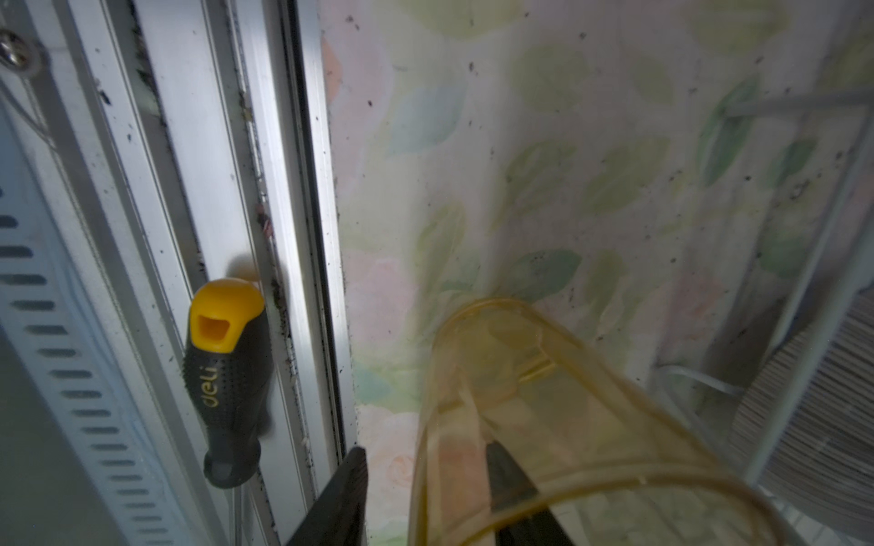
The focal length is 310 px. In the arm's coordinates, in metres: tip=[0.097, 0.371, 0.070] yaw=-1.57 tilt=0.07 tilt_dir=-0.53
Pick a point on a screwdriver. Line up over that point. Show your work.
Screwdriver: pixel (226, 378)
Spot straight below the gripper: (421, 349)
Error right in the picture: about -0.073 m
Error up in the picture: about 0.010 m (measured in the arm's xy plane; from this camera angle, the point appears below the landing spot)
Picture right, in the arm's axes = (cos(yaw), sin(yaw)) = (cos(-1.57), sin(-1.57)) = (0.001, -1.000)
Picture up, in the arm's axes = (-sin(yaw), cos(yaw)) = (1.000, 0.001)
Move = error right * picture right + error up * picture up = -0.073 * (0.001, -1.000) + 0.010 * (1.000, 0.001) = (0.010, 0.073) m
Goal = tip + move = (0.097, 0.371) + (0.010, 0.073) = (0.107, 0.444) m
Distance to move = sqrt(0.010^2 + 0.073^2) = 0.074 m
Lined up before the move (within 0.02 m)? 0.074 >= 0.02, so no
